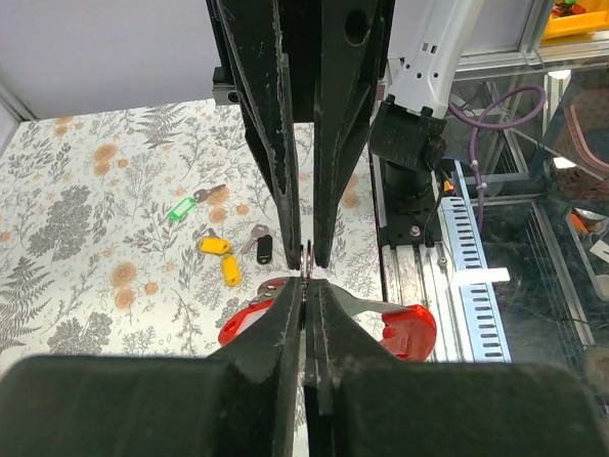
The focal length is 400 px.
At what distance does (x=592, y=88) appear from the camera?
2.131 ft

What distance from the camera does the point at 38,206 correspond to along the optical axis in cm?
68.6

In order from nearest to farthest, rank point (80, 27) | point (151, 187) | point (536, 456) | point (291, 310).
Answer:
1. point (536, 456)
2. point (291, 310)
3. point (151, 187)
4. point (80, 27)

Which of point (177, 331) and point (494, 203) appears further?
point (494, 203)

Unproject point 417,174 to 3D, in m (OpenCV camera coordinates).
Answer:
(0.148, -0.070, 0.520)

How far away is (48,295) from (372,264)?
1.531ft

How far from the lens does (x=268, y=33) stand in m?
0.124

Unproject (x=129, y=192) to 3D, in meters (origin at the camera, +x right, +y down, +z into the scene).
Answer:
(-0.292, -0.061, 0.671)

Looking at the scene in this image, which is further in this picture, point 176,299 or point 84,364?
point 176,299

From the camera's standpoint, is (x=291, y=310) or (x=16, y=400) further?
(x=291, y=310)

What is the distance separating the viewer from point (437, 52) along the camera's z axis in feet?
1.400

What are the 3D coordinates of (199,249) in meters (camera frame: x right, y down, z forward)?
(-0.153, 0.031, 0.582)

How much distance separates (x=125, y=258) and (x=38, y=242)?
0.552ft

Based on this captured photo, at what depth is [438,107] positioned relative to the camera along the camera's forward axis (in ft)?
1.458

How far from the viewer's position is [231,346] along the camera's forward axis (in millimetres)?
83

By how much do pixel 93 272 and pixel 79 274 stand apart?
0.023 m

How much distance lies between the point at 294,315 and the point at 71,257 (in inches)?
24.43

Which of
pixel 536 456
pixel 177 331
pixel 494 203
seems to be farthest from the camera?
pixel 494 203

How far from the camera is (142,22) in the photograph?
2.329 ft

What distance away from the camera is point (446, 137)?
635 millimetres

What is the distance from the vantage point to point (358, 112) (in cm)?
15.5

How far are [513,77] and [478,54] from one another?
0.260 ft

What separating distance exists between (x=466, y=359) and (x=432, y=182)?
0.811 feet
